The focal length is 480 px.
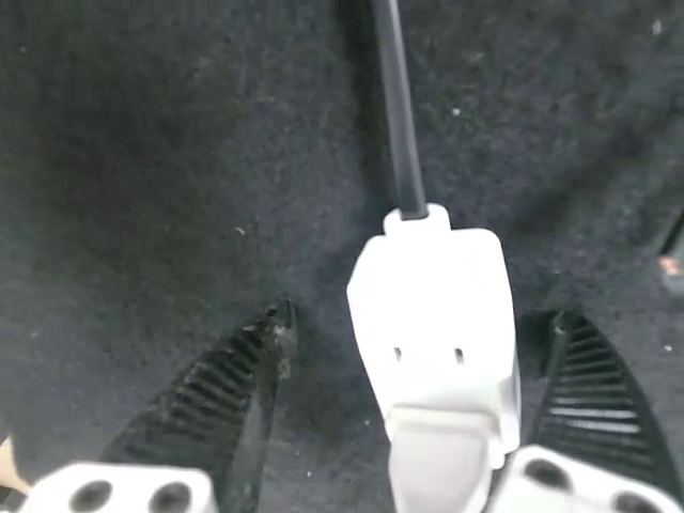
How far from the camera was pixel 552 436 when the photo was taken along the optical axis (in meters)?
0.083

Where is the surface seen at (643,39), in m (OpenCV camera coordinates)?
(0.050, -0.034, 0.079)

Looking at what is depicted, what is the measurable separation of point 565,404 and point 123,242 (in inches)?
3.91

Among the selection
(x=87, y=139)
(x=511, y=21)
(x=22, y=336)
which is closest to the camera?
(x=511, y=21)

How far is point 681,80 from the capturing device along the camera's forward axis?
8.1cm

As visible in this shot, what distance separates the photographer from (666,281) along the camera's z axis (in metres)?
0.101

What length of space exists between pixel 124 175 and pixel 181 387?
1.83 inches

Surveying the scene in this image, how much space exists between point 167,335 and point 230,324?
18 millimetres

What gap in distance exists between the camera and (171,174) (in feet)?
0.338

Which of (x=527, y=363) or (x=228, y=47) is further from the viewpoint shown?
(x=527, y=363)

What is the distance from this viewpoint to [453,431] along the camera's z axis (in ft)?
0.335

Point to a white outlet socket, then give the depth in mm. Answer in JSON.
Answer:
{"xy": [428, 310], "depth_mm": 97}

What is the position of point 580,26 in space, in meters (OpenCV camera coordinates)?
(0.040, -0.036, 0.079)

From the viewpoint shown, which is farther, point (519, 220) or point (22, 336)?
point (22, 336)

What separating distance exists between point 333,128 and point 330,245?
2.6 centimetres

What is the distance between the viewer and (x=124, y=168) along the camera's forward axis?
104 millimetres

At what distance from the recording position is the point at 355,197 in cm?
10.0

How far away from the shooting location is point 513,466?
0.075 metres
